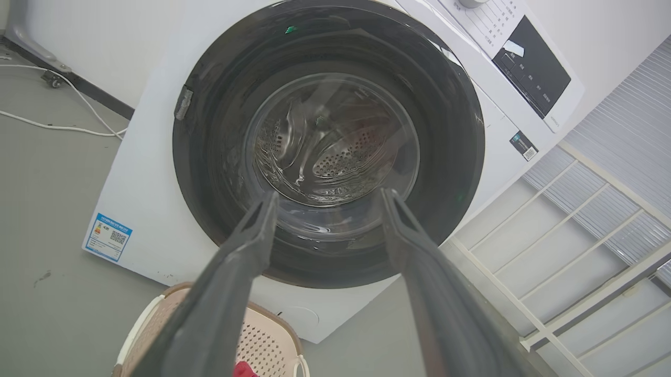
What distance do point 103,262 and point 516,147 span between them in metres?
0.876

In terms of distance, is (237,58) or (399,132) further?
(399,132)

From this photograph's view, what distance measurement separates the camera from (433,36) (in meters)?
0.335

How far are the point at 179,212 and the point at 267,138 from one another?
0.723 feet

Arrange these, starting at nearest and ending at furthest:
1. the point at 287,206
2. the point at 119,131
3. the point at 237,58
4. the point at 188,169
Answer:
1. the point at 237,58
2. the point at 188,169
3. the point at 287,206
4. the point at 119,131

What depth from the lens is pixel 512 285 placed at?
5.861ft

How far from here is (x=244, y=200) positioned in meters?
0.465

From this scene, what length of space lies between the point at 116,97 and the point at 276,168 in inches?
34.07

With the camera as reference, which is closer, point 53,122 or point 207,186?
point 207,186

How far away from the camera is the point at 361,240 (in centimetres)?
49.7

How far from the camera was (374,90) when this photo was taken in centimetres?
39.6

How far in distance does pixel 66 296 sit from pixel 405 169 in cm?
68.2

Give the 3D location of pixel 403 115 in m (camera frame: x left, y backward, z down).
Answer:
(-0.112, -0.412, -0.105)

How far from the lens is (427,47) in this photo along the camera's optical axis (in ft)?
1.105

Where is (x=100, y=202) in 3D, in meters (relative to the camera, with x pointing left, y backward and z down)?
(0.432, -0.467, 0.040)

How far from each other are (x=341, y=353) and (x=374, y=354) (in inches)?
5.68

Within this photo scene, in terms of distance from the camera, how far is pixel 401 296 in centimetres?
119.2

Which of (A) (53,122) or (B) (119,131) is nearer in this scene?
(A) (53,122)

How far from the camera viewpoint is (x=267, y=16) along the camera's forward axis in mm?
323

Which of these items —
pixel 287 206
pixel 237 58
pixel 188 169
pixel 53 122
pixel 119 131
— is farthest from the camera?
pixel 119 131

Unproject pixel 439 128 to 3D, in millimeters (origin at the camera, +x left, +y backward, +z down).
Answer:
(-163, -396, -82)

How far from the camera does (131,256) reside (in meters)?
0.530

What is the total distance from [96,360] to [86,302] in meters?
0.116
